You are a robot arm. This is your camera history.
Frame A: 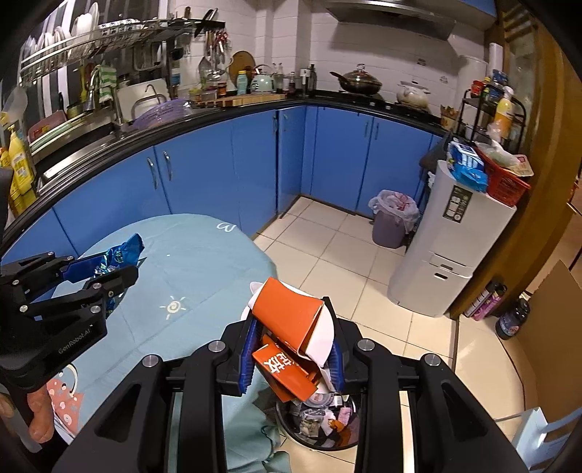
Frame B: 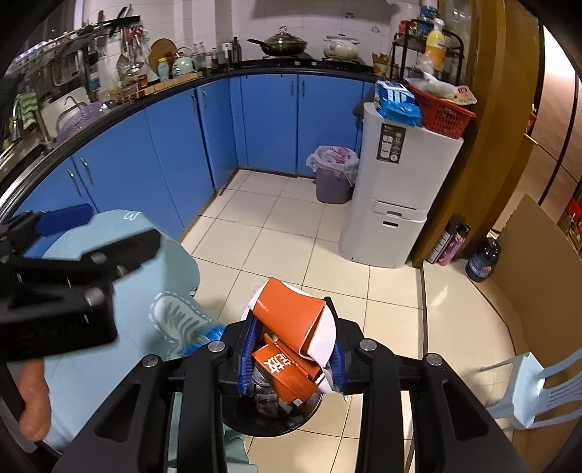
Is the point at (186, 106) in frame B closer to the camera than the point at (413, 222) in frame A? Yep.
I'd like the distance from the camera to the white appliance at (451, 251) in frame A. Approx. 73.3 centimetres.
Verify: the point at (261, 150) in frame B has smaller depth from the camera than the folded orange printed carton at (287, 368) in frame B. Nope.
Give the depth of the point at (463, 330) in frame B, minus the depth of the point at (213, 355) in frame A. 68.4 centimetres.
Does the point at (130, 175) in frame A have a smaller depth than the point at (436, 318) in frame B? Yep.
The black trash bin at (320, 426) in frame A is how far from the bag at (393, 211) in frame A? Approx. 112.6 centimetres.
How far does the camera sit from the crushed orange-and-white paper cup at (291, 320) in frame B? Approx. 8.8 centimetres.
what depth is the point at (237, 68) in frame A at Approx. 120.0 centimetres.
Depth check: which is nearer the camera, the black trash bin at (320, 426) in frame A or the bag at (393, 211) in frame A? The black trash bin.
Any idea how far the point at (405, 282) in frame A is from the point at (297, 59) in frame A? Approx. 176.1 centimetres.
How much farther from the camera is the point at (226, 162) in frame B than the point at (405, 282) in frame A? 45.1 centimetres.
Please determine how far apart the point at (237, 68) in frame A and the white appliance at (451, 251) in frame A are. Approx. 173.3 centimetres.
